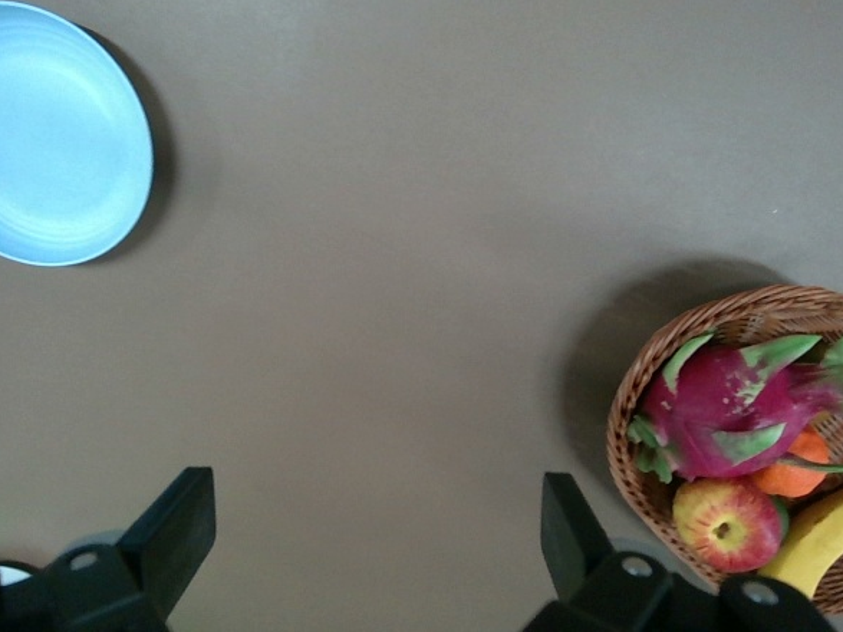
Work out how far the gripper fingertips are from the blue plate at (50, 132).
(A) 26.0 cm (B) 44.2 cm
(B) 44.2 cm
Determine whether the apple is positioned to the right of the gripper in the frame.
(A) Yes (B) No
(A) Yes
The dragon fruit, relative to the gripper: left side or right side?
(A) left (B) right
(B) right
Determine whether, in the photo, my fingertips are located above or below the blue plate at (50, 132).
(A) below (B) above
(A) below
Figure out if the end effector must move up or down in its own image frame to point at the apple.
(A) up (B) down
(B) down
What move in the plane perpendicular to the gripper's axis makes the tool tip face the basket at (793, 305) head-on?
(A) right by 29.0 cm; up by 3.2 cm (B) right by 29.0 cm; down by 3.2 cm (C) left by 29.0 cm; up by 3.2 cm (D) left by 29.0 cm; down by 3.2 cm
(A) right by 29.0 cm; up by 3.2 cm
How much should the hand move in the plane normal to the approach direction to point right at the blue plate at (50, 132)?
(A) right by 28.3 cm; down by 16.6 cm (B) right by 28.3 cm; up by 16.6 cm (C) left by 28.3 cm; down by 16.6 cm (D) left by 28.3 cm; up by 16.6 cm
(D) left by 28.3 cm; up by 16.6 cm
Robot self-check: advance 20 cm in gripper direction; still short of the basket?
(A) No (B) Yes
(B) Yes
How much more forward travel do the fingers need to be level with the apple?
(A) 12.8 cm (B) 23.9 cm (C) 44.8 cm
(B) 23.9 cm
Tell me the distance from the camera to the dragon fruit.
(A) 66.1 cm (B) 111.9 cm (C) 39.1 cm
(C) 39.1 cm
